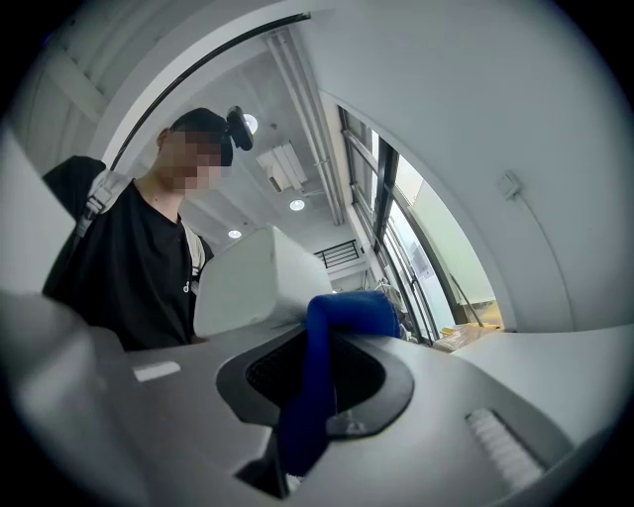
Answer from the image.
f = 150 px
The surface at (264, 194) or the surface at (393, 297), which one's closer? Answer in a sentence.
Answer: Between the surface at (393, 297) and the surface at (264, 194), the one that comes first in depth is the surface at (393, 297).
From the camera's point of view, is the surface at (325, 132) more than 1m away? (Y/N)
Answer: Y
Work out which of the surface at (307, 176) and the surface at (439, 308) is closer to the camera. Answer in a sentence.
Answer: In the depth comparison of the surface at (307, 176) and the surface at (439, 308), the closer one is the surface at (439, 308).
Could you check if the surface at (356, 280) is closer to the camera than 10m? (Y/N)
Answer: Y
Judging from the image, how far is the surface at (325, 132) from the surface at (264, 194)? Answer in a sentence.
Answer: The segment joining the surface at (325, 132) and the surface at (264, 194) has a length of 2.69m.
Could you work out the distance between the surface at (325, 175) and the surface at (307, 176)? Answer in a sentence.
Answer: The 3D distance between the surface at (325, 175) and the surface at (307, 176) comes to 0.74m.
What's the z-distance of the surface at (325, 175) from the camera? Answer in a sentence.
Answer: The surface at (325, 175) has a depth from the camera of 3.93m.
